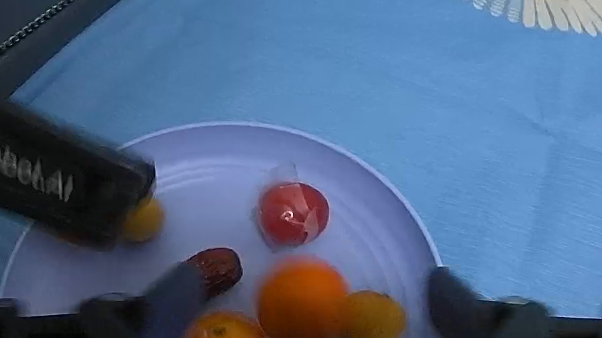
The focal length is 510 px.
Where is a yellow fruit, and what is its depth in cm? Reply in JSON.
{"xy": [377, 321], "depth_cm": 19.6}
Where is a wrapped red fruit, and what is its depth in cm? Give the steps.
Pixel: (293, 216)
Opposite edges: (255, 216), (328, 210)
Apparent size = sqrt((328 - 255)^2 + (216 - 210)^2) = 73 px
True size ≈ 3.4 cm
Depth = focal length * true size / apparent size = 510 * 3.4 / 73 = 23.8 cm
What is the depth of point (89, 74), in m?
0.33
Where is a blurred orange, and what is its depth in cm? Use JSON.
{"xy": [302, 301], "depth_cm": 19.1}
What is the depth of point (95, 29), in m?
0.35
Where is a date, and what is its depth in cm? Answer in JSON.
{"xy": [217, 268], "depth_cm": 21.8}
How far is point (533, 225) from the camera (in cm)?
25.4
